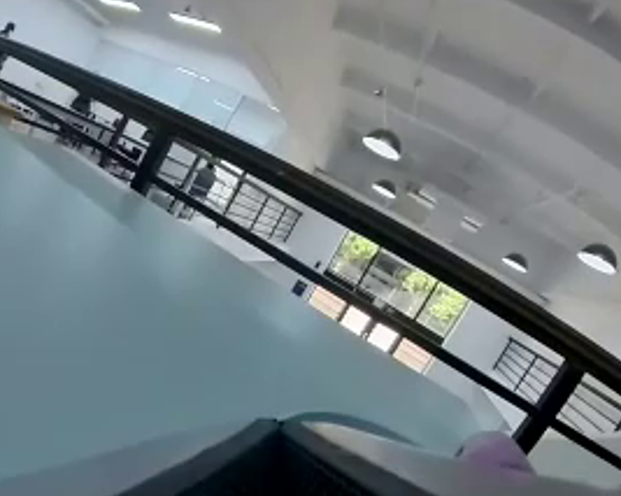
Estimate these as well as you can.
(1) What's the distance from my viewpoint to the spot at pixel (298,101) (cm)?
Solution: Around 518.9 cm.
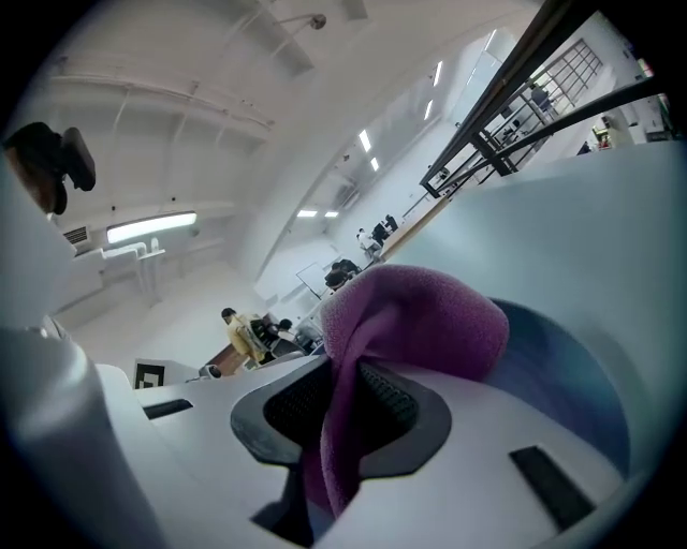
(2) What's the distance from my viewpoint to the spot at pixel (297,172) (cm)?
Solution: Around 228.1 cm.
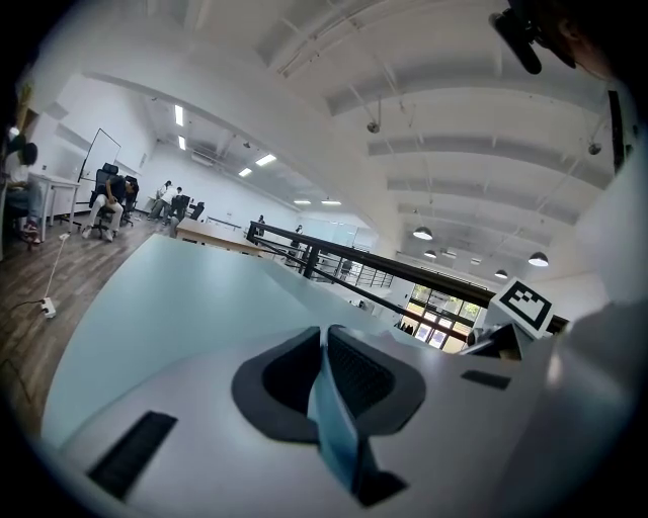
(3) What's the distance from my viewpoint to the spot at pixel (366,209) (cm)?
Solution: Around 426.9 cm.
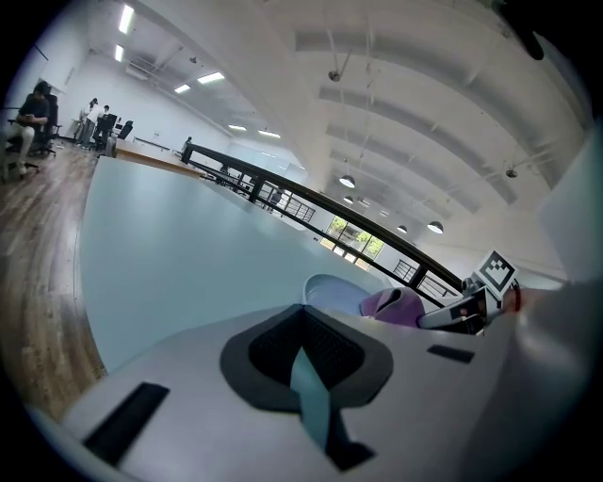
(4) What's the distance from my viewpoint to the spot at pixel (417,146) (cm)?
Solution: Around 275.5 cm.
